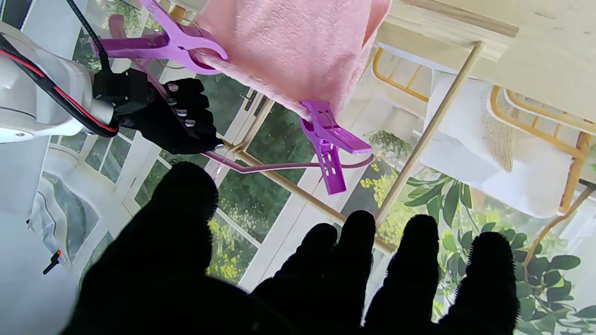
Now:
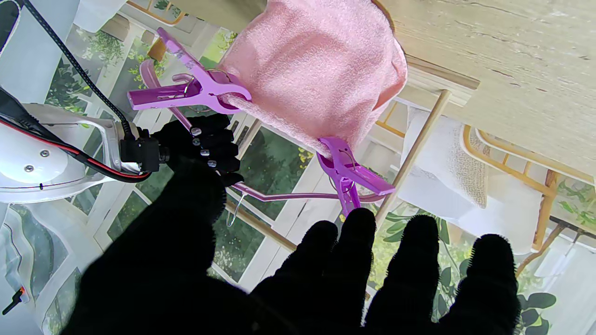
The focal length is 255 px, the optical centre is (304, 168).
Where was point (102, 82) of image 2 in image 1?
hidden
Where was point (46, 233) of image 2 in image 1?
[77, 200]
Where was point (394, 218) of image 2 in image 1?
[415, 183]
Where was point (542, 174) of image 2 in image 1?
[573, 136]
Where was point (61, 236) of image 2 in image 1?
[91, 202]
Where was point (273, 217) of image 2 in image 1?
[293, 184]
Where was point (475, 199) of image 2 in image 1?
[500, 163]
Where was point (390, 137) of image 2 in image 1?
[413, 101]
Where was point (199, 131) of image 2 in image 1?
moved
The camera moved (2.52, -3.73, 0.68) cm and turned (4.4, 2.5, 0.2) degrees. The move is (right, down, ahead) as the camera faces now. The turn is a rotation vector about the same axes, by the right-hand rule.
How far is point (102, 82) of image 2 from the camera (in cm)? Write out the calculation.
Match in image 1: hidden, so can't triangulate
Depth ≈ 92.3 cm
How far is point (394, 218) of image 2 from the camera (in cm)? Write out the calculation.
Match in image 1: (415, 183)
Lens distortion: small
With the camera's turn undone = (415, 183) rotated by (-4.4, -2.5, -0.2) degrees = (403, 202)
Parallax in y = 202 − 218 = -16 px
Pixels from centre = 202 − 168 = 34 px
Depth = (focal length × move down − pixels from centre × move ahead) ÷ parallax = (255 × (-3.73) − 34 × 0.68) ÷ (-16) = (-951.15 − 23.12) ÷ (-16) = -974.27 ÷ (-16) = 60.9 cm
